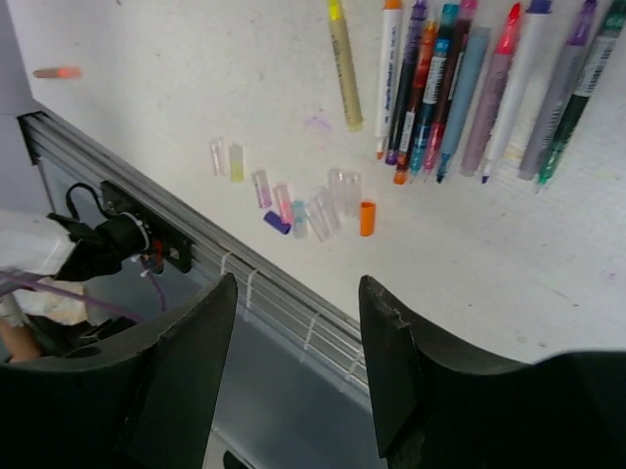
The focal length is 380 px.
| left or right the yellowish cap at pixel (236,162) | Left. |
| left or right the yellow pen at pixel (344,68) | Right. |
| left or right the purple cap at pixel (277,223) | Left. |
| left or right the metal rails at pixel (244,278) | Left. |
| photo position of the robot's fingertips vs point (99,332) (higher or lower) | Higher. |
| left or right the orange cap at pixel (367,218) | Right. |
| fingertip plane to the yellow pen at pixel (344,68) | 0.200 m. |
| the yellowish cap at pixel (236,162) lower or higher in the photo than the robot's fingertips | Higher. |
